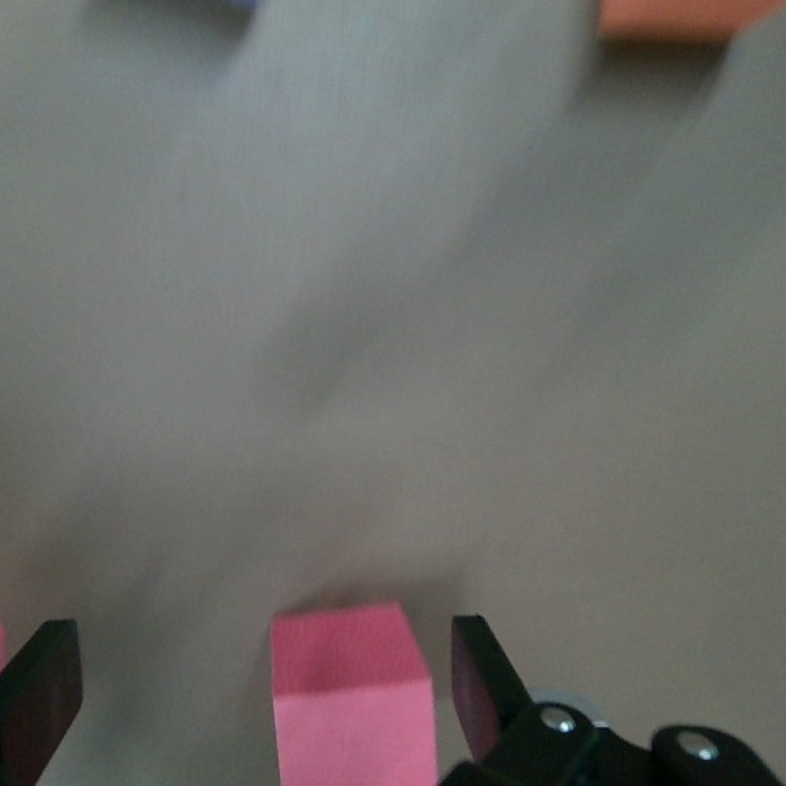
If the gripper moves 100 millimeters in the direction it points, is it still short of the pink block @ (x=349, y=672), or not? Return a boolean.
false

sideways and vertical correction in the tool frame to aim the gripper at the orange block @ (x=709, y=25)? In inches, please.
6.8 inches right; 7.7 inches up

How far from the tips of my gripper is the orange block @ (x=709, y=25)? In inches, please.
11.1 inches

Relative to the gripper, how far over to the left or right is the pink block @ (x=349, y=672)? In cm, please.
2.7 centimeters right

